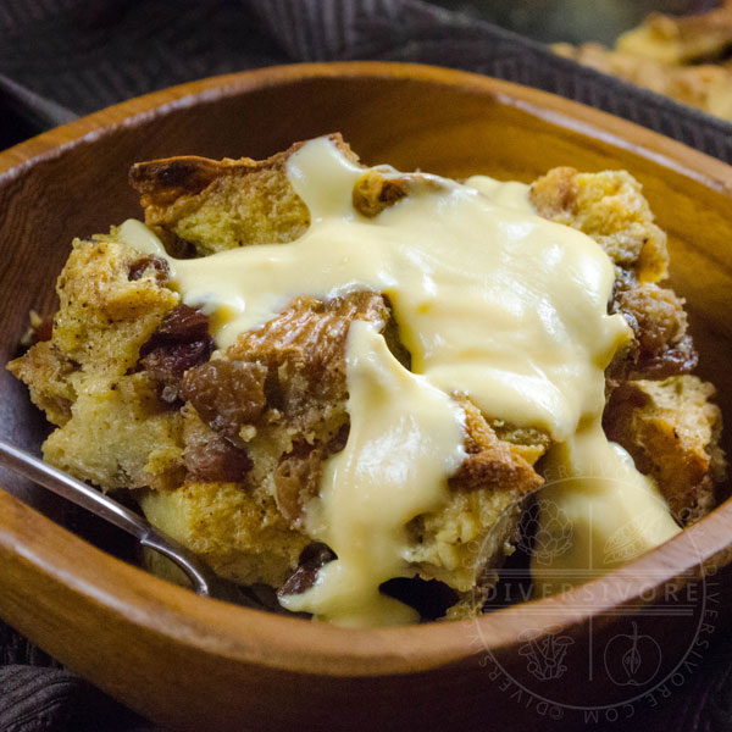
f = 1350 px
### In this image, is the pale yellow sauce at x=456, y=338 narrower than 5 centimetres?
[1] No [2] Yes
1

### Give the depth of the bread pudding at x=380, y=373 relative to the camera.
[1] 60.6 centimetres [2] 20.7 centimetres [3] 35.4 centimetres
2

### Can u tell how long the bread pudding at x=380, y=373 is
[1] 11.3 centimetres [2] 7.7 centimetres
1

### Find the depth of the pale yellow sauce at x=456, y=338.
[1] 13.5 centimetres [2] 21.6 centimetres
2

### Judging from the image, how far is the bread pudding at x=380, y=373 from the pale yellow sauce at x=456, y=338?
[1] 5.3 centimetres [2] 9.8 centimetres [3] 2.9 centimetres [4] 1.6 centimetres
4

